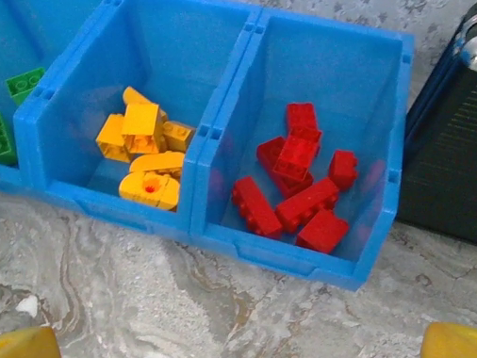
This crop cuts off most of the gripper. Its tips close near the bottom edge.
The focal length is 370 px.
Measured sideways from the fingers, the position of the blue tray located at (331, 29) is 0.092 m to the right.
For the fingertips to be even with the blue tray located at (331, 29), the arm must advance 0.327 m.
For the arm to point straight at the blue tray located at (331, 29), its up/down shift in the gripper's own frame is 0.074 m up.
